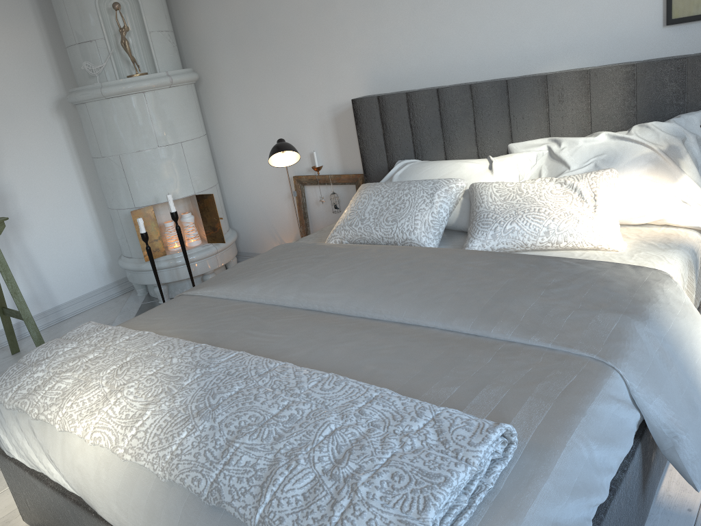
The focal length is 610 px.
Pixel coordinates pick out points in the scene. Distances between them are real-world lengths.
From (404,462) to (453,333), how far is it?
1.96ft

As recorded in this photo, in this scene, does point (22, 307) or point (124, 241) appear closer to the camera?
point (22, 307)

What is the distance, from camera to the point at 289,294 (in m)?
1.92

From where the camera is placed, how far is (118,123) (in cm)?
343

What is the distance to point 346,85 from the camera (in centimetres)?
325

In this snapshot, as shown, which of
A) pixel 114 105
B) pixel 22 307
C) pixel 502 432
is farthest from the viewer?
pixel 114 105

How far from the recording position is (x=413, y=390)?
1.31 metres

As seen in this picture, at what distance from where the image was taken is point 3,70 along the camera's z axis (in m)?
3.52

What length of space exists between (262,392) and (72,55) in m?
2.96

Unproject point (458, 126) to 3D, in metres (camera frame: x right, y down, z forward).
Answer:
(0.49, -0.67, 2.75)

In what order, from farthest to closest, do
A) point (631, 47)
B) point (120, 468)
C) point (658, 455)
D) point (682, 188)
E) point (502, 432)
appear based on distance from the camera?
point (631, 47)
point (682, 188)
point (658, 455)
point (120, 468)
point (502, 432)

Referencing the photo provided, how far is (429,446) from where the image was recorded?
1055 millimetres

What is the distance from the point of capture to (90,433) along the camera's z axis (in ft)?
4.51

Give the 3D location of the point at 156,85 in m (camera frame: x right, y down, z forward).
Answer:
(-1.09, -1.06, 3.40)

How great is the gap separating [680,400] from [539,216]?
801mm

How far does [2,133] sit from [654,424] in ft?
12.1

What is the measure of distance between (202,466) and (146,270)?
9.04ft

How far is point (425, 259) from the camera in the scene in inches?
75.1

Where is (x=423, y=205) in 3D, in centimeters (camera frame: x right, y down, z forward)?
(27, -26, 228)

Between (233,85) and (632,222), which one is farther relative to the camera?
(233,85)

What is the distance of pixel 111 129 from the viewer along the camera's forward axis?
11.3 ft

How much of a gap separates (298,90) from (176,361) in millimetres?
2327

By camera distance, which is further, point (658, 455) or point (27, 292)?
point (27, 292)
